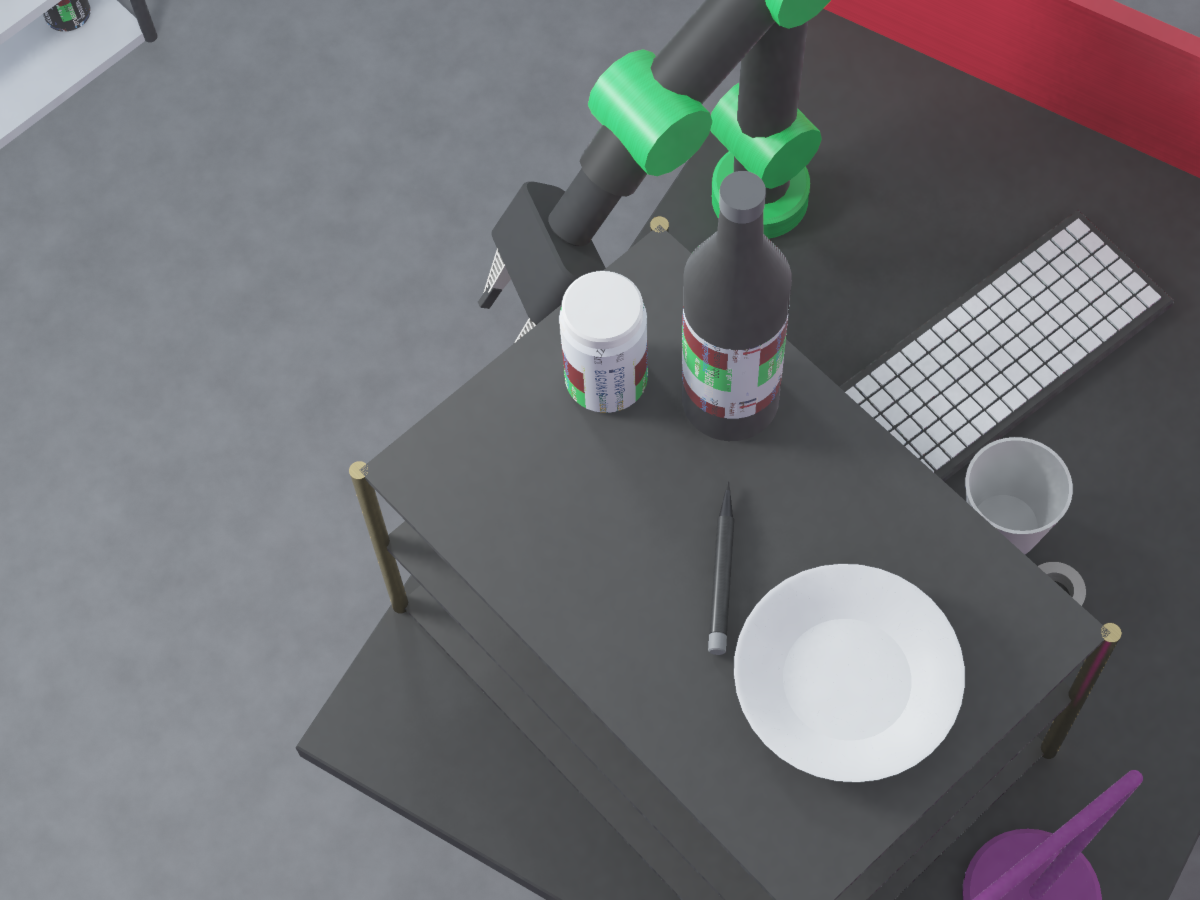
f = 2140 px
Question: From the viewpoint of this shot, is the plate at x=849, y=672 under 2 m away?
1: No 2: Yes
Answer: 2

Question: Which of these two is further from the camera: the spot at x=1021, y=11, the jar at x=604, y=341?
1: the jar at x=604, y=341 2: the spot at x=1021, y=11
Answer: 2

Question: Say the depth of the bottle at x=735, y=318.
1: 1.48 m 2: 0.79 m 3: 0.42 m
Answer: 1

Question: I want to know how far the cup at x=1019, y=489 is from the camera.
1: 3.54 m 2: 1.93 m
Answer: 2

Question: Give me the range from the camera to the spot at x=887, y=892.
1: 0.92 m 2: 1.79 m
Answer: 2

